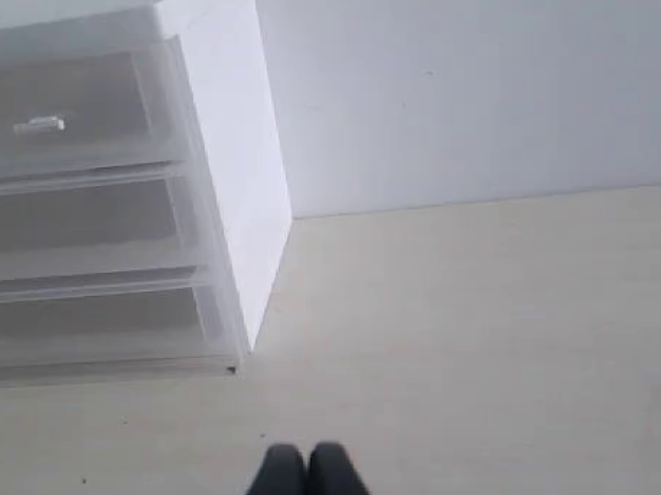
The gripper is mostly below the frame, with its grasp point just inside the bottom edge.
Is the gripper going to be short of the drawer @ (72, 116) even after moving 60 cm in the direction it points? Return JSON. -> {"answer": false}
How far to the side of the end effector does the drawer @ (72, 116) lie? Answer in cm. Return JSON. Use signs: + is right. -> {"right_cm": -13.7}
In the eye-in-hand camera, how far vertically is the drawer @ (72, 116) from the gripper's approach line? Answer in cm. Return JSON. Positive means up. -> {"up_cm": 2.9}
